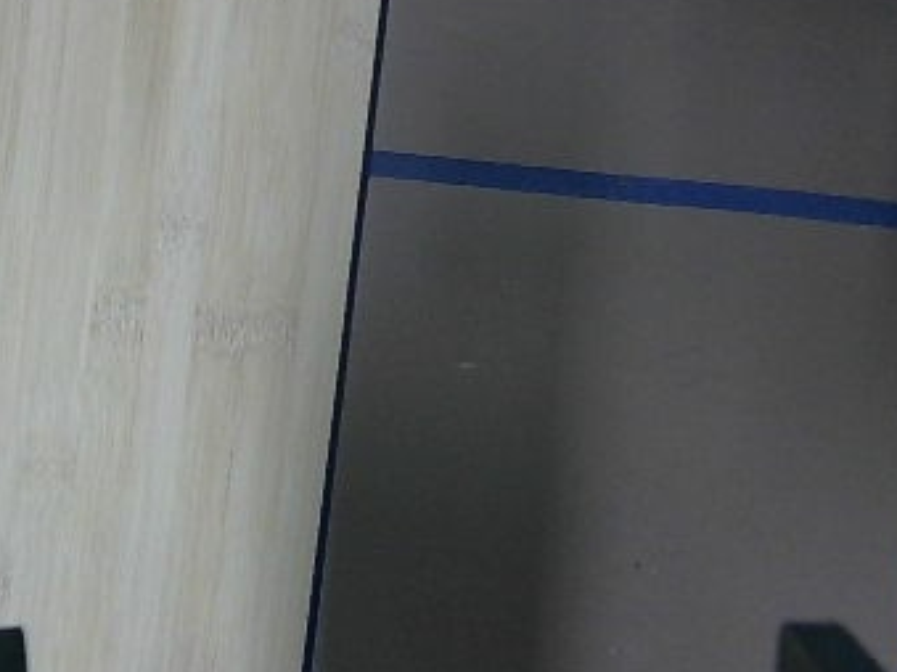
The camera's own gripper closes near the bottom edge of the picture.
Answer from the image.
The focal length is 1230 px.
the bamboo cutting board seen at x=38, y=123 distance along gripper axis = 11.8 inches
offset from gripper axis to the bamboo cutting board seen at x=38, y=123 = 4.3 inches to the left; 2.3 inches up
